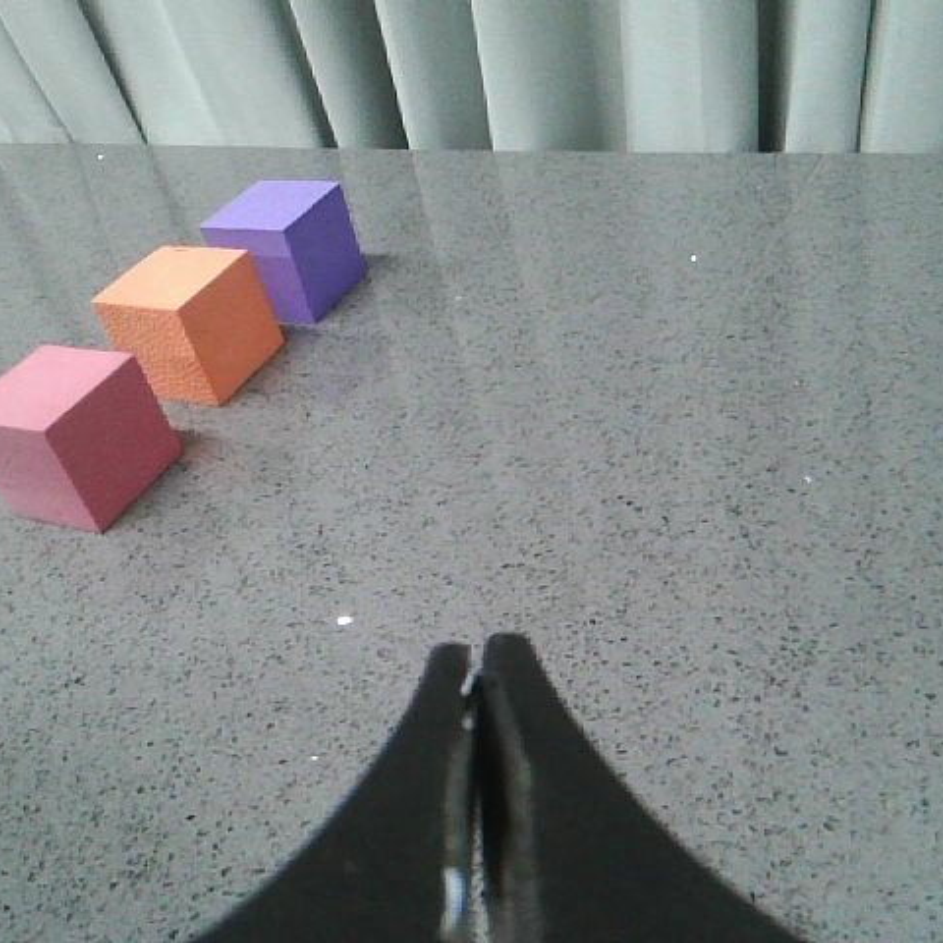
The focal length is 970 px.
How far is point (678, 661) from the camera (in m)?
0.324
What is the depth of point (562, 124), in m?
0.702
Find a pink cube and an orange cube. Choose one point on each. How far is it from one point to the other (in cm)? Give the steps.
Pink cube: pixel (71, 433), depth ≈ 41.9 cm
Orange cube: pixel (193, 313), depth ≈ 48.1 cm
Offset in the image plane ≈ 6.9 cm
Depth offset = 48.1 − 41.9 = 6.2 cm
Straight-line distance = √(offset in the image plane² + depth offset²) = √(6.9² + 6.2²) = 9.3 cm
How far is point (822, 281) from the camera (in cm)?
48.8
